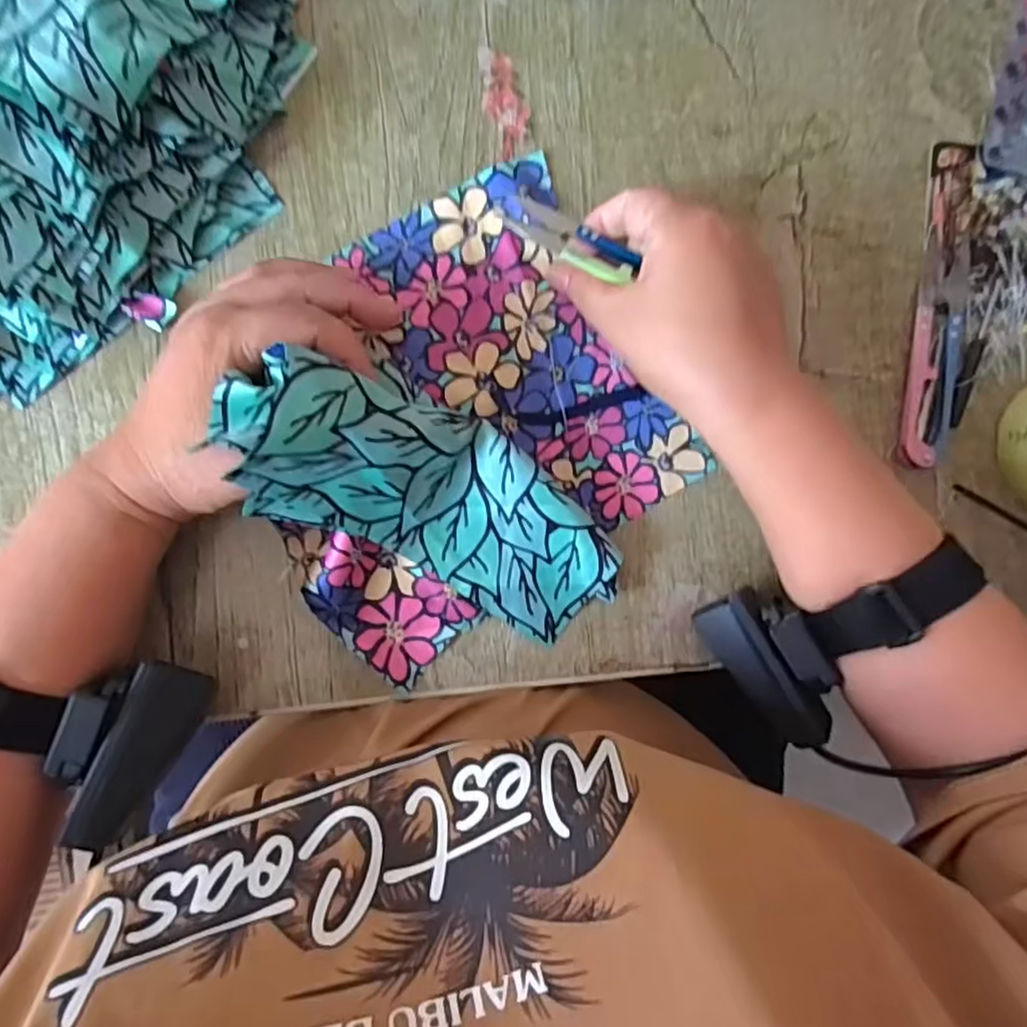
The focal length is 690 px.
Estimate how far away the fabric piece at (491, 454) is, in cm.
29.5
